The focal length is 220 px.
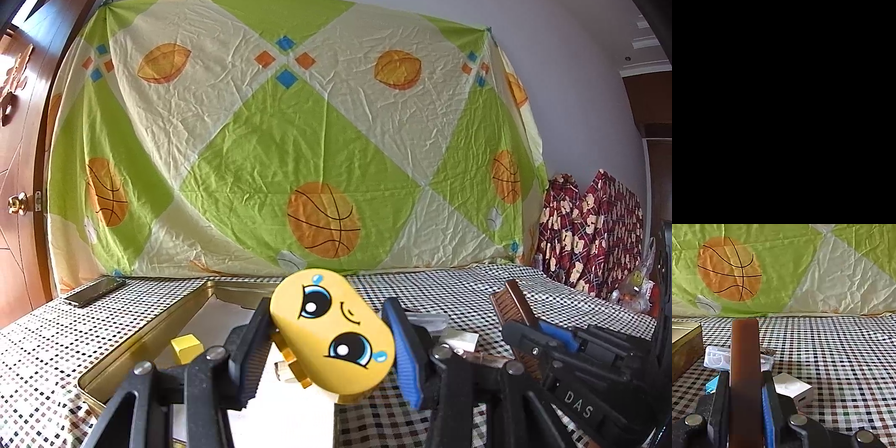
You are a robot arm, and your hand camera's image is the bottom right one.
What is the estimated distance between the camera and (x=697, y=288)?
0.50 metres

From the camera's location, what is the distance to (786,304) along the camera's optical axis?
0.53 meters

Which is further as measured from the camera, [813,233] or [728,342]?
[813,233]

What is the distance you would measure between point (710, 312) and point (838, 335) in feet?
1.05

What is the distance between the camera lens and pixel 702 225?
43.7cm

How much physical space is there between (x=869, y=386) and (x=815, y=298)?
0.30m

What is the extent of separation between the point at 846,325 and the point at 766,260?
23.5 cm

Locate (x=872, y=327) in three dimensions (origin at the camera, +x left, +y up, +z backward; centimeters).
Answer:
(-20.4, 1.7, -47.4)

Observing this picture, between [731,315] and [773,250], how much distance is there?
0.20 metres

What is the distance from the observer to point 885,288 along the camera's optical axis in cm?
52.2

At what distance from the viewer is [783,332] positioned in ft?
1.50

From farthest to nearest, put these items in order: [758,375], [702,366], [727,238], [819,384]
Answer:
[727,238] → [702,366] → [819,384] → [758,375]

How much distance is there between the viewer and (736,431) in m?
0.09

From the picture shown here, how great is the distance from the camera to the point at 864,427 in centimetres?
19.8

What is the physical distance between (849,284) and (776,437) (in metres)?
0.50

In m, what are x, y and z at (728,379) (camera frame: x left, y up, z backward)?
(0.028, -0.022, -0.108)

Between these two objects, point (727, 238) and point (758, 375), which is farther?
point (727, 238)

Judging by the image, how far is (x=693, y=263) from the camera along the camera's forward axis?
18.47 inches

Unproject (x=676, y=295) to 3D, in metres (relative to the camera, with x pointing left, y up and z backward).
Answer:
(0.278, 0.103, -0.512)

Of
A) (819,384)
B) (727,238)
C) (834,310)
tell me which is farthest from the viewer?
(834,310)

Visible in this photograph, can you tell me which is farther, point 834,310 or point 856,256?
point 834,310

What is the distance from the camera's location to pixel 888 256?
49.6cm

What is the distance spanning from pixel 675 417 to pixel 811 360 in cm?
21.2
